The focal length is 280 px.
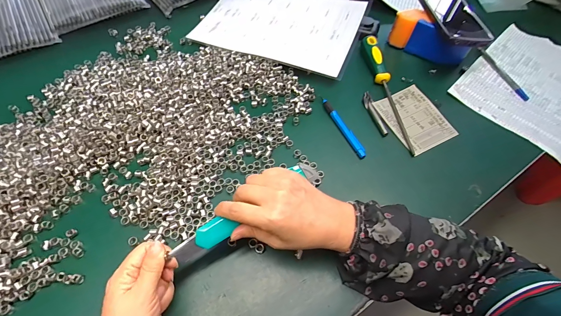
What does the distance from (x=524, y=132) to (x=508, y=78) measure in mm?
118

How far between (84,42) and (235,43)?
0.30m

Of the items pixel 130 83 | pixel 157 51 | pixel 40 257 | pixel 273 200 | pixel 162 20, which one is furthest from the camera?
pixel 162 20

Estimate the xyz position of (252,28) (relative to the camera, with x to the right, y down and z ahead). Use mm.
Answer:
(-55, -251, 546)

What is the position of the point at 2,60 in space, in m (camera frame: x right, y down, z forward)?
(-0.517, -0.181, 0.522)

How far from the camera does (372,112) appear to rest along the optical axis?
45.5cm

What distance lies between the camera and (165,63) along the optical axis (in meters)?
0.49

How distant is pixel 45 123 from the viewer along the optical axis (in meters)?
0.43

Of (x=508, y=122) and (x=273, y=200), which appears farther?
(x=508, y=122)

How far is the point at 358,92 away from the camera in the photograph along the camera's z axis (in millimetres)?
487

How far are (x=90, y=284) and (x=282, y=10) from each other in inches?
22.15

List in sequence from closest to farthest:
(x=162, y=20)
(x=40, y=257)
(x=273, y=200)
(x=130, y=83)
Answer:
(x=273, y=200)
(x=40, y=257)
(x=130, y=83)
(x=162, y=20)

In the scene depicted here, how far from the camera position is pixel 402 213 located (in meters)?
0.30

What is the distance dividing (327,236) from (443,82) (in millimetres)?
396

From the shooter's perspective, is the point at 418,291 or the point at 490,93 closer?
the point at 418,291

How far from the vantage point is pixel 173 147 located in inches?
15.75

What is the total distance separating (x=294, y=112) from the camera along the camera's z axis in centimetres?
45.3

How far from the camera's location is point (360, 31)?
21.25 inches

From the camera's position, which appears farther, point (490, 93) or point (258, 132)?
point (490, 93)

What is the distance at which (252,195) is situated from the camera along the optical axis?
0.28 meters

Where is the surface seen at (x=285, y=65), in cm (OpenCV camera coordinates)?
(0.9, -16.5, 50.3)

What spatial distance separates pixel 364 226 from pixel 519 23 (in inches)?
25.85

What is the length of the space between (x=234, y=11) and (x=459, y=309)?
60.6cm
